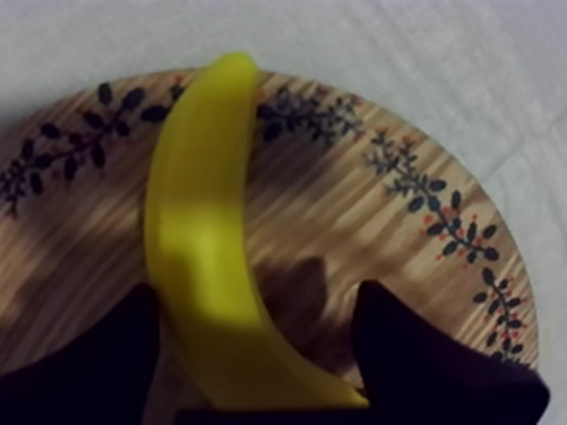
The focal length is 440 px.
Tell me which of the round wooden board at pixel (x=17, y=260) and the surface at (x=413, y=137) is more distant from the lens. the surface at (x=413, y=137)
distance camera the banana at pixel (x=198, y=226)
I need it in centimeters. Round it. 13 centimetres
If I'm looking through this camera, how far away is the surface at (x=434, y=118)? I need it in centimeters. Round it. 18 centimetres
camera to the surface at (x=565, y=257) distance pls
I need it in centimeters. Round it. 21 centimetres
